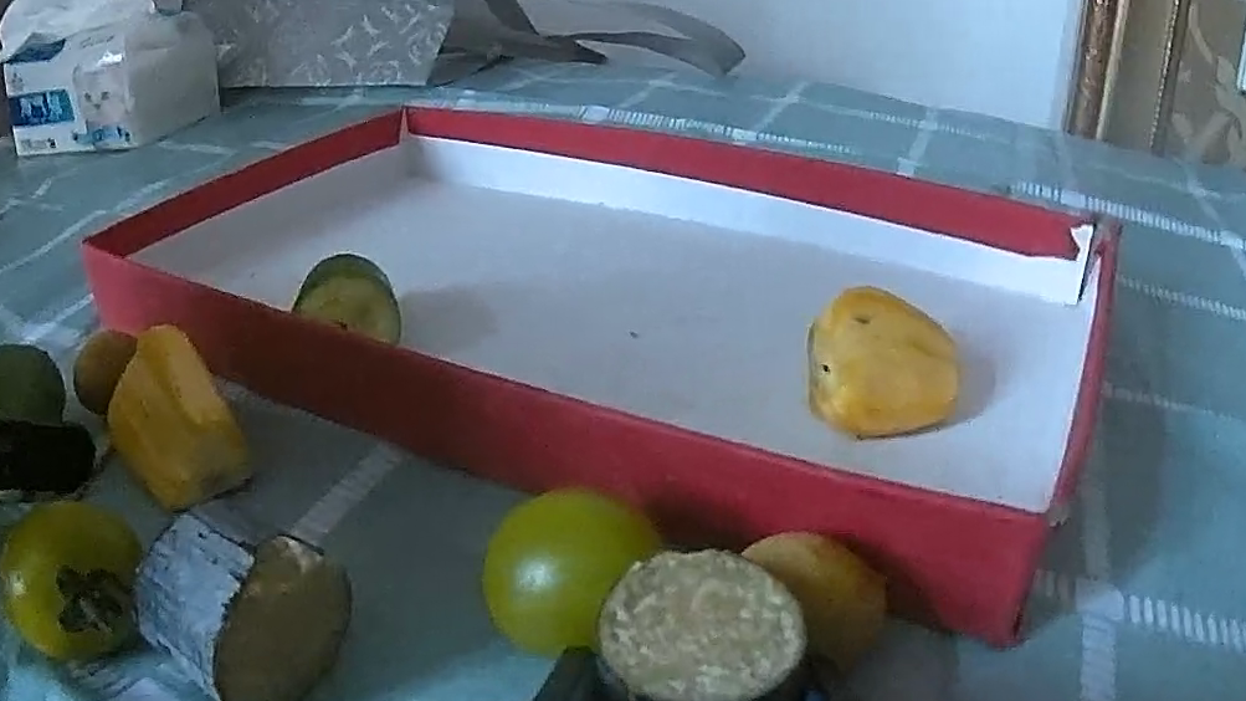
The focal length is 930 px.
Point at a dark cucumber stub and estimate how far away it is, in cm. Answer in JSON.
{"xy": [702, 646], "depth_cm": 13.1}
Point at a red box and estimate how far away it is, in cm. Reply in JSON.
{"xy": [523, 236], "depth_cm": 35.6}
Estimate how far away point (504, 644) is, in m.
0.18
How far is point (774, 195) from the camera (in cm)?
35.6
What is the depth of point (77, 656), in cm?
15.7
